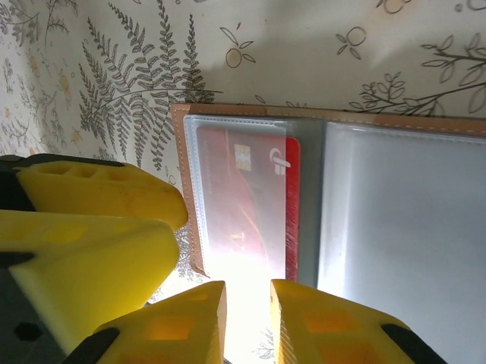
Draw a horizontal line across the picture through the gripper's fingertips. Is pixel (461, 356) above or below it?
Below

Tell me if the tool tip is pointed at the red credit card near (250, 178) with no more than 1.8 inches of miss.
Yep

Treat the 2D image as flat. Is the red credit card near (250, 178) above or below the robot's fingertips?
Above

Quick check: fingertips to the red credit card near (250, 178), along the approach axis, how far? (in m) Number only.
0.046

